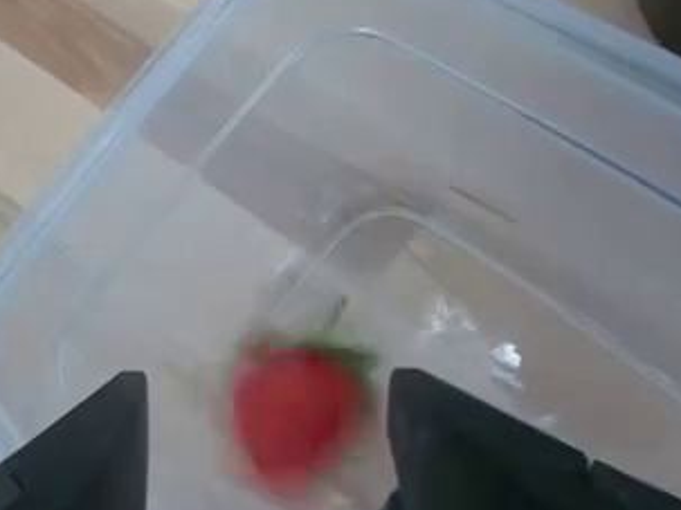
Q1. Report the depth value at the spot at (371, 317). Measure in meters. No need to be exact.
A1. 0.21 meters

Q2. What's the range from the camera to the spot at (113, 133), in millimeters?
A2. 139 millimeters

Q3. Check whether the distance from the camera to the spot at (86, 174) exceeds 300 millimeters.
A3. No

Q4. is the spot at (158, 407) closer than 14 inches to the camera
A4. Yes

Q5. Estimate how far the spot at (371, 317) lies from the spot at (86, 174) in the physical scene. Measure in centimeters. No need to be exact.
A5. 10 centimeters

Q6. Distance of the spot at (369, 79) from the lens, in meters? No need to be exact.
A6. 0.23 meters

